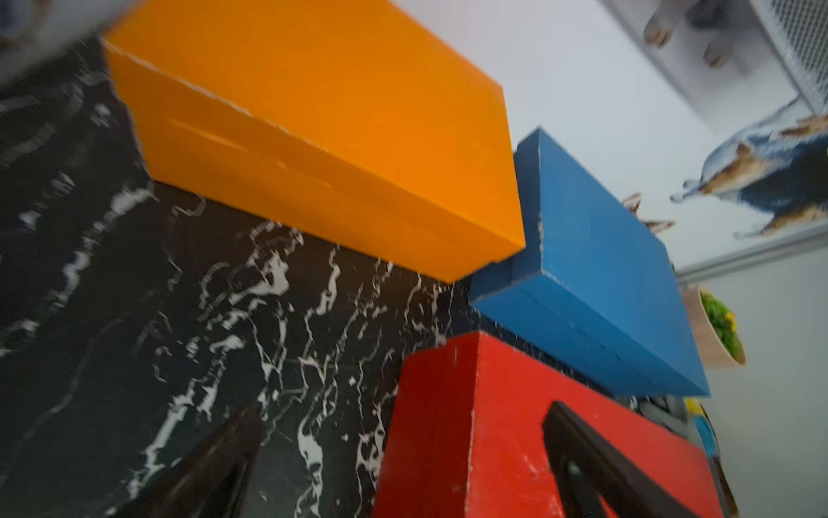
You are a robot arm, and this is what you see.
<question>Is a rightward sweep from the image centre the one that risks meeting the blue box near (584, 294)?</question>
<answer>Yes.</answer>
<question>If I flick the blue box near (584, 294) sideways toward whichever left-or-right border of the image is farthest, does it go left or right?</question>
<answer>Left.</answer>
